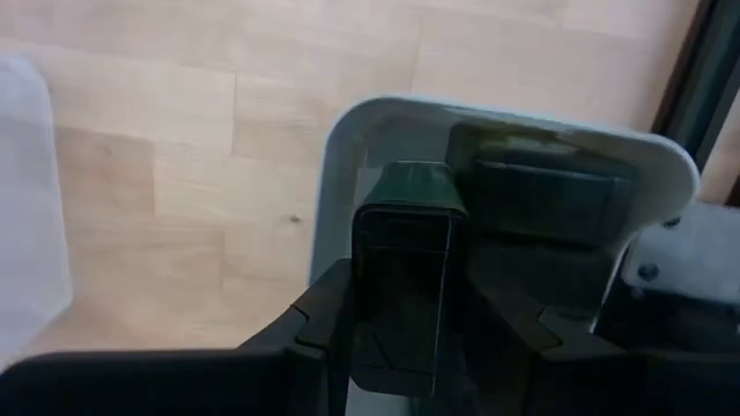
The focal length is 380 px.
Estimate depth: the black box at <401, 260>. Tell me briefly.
That's 3.7 inches.
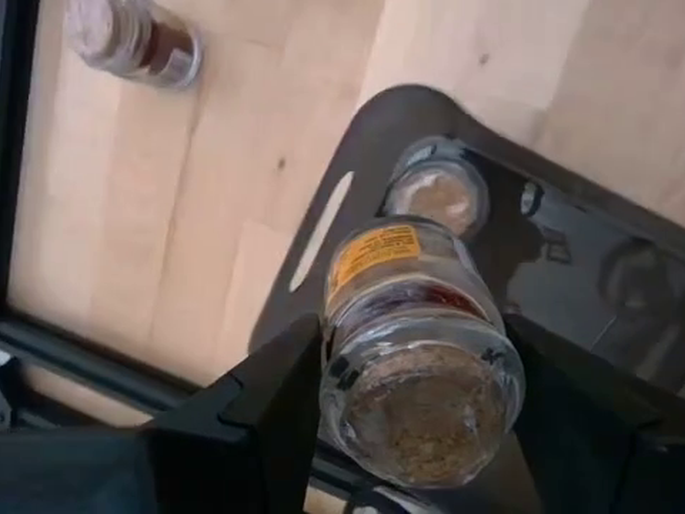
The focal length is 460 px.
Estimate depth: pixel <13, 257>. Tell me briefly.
That's 12.5 inches.
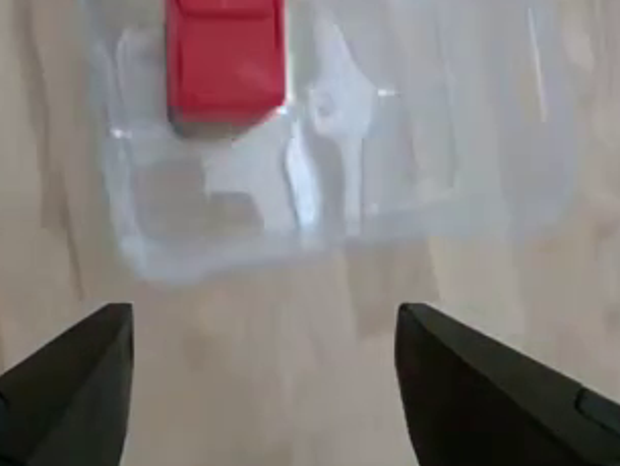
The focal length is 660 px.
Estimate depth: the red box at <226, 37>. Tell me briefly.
That's 10.1 inches.
